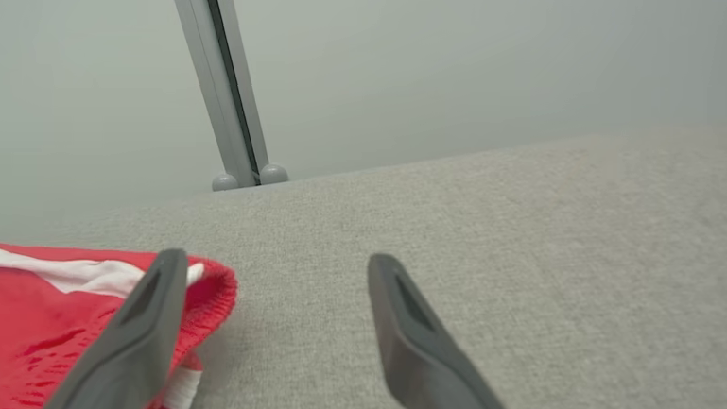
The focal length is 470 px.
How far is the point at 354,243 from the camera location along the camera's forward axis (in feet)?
0.843

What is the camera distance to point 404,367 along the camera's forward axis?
84 millimetres

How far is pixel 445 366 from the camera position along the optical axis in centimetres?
7.9

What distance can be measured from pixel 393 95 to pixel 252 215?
34.9cm

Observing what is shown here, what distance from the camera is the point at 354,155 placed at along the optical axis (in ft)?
2.096

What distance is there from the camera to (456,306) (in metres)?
0.208

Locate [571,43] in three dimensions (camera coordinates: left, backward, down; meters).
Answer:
(-0.234, -0.587, -0.183)

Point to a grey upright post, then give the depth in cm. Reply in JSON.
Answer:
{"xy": [209, 46], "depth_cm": 54.8}

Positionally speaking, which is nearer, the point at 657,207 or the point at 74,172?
the point at 657,207

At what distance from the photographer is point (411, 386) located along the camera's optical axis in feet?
0.270

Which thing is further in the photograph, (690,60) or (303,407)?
(690,60)

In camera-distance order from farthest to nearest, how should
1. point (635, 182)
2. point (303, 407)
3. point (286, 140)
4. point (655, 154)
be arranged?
point (286, 140) → point (655, 154) → point (635, 182) → point (303, 407)

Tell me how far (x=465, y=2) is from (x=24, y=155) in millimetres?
608

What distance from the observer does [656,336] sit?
188 millimetres

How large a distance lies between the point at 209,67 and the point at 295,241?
0.382 metres

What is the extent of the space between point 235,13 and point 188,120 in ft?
0.479

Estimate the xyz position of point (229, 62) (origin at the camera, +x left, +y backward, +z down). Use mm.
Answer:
(168, -572, -178)

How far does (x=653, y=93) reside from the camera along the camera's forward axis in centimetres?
62.4
